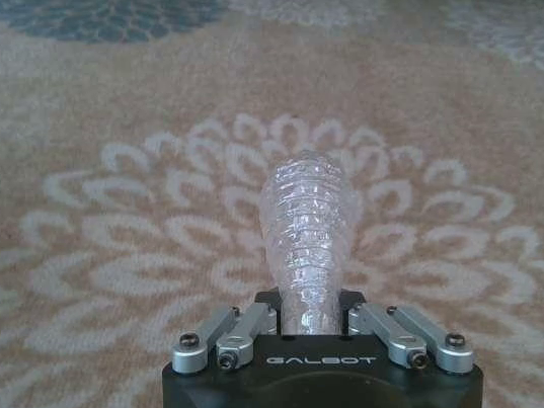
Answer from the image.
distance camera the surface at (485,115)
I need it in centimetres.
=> 47.2 centimetres.
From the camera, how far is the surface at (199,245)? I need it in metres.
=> Its depth is about 0.298 metres.
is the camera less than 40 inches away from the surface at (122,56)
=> yep
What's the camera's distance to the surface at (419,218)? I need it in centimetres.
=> Roughly 33.4 centimetres from the viewpoint.
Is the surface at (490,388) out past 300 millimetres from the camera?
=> nope
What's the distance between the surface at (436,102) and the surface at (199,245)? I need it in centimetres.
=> Approximately 35.8 centimetres.
